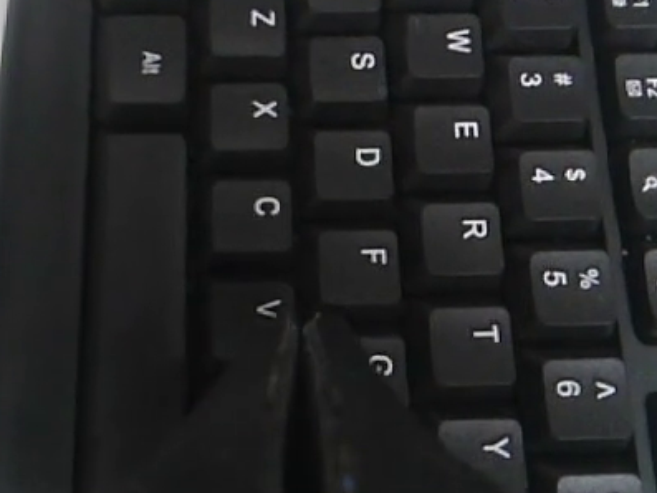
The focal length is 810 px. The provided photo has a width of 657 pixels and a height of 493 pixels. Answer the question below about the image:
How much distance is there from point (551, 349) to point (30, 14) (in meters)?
0.116

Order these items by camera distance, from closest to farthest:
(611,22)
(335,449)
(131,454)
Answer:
(335,449), (131,454), (611,22)

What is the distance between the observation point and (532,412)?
14.4 centimetres

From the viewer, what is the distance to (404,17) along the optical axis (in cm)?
15.7

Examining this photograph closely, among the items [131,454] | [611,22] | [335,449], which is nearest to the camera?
[335,449]

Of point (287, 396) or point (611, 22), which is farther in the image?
point (611, 22)

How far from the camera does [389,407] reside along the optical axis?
0.296ft

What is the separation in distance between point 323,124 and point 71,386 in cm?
6.5

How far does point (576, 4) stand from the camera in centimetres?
16.3

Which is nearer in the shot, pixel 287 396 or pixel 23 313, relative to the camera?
pixel 287 396

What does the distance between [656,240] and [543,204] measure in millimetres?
22

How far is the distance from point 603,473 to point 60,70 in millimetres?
121

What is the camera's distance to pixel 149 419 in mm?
138

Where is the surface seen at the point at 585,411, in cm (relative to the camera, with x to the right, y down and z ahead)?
(4.3, 2.8, 14.4)

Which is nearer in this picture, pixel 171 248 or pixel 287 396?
pixel 287 396

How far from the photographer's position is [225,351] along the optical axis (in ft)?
0.460

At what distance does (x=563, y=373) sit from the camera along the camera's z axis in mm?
144

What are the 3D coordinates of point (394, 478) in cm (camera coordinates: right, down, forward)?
(0.6, 2.1, 7.5)

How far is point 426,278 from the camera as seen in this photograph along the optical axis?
0.146 m

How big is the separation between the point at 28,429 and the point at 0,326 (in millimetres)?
19

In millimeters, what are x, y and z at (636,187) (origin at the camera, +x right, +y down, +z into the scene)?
(56, -11, 153)

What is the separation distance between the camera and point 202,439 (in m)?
0.082

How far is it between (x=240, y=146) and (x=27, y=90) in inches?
1.69
